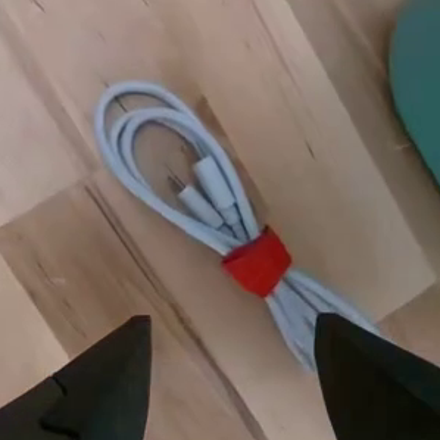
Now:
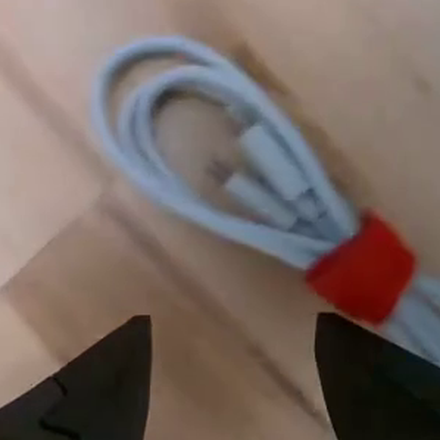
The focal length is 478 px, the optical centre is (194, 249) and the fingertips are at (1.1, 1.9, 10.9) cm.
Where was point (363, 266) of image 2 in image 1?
[259, 260]
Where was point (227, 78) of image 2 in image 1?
[190, 123]
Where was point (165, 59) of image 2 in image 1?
[149, 97]
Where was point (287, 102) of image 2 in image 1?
[227, 145]
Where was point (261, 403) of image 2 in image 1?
[172, 342]
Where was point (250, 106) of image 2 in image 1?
[204, 145]
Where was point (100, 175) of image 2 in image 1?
[87, 164]
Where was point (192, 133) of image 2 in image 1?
[160, 152]
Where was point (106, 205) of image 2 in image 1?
[87, 185]
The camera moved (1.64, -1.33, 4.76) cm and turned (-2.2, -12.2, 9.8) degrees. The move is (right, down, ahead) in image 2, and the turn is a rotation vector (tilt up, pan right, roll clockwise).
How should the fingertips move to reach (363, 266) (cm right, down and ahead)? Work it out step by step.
In image 1: (259, 260)
Lens distortion: small
With the camera's turn undone = (259, 260) rotated by (2.2, 12.2, -9.8) degrees = (366, 221)
Disparity in y = 221 - 266 = -45 px
Pixels from centre = 221 - 249 = -28 px
Depth = (focal length * move down - pixels from centre * move ahead) / disparity = (478 * (-1.33) - (-28) * 4.76) / (-45) = (-635.74 - (-133.28)) / (-45) = -502.46 / (-45) = 11.2 cm
Right of the camera = (x - centre x) * depth / focal length = (363 - 194) * 11.2 / 478 = 4.0 cm
Down from the camera = (y - centre y) * depth / focal length = (266 - 249) * 11.2 / 478 = 0.4 cm
Offset = (right, down, depth) - fingertips = (4.0, 0.4, 11.2) - (1.1, 1.9, 10.9) = (2.9, -1.5, 0.3) cm
Between the fingers? maybe
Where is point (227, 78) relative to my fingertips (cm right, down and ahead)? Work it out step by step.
In image 1: (190, 123)
Lens distortion: small
With the camera's turn undone = (190, 123) rotated by (2.2, 12.2, -9.8) degrees = (269, 95)
Disparity in x = 269 - 227 = 42 px
Pixels from centre = 269 - 194 = 75 px
Depth = (focal length * move right - pixels from centre * move ahead) / disparity = (478 * 1.64 - 75 * 4.76) / 42 = (783.92 - 357) / 42 = 426.92 / 42 = 10.2 cm
Right of the camera = (x - centre x) * depth / focal length = (227 - 194) * 10.2 / 478 = 0.7 cm
Down from the camera = (y - centre y) * depth / focal length = (78 - 249) * 10.2 / 478 = -3.6 cm
Offset = (right, down, depth) - fingertips = (0.7, -3.6, 10.2) - (1.1, 1.9, 10.9) = (-0.4, -5.5, -0.7) cm
Between the fingers? no
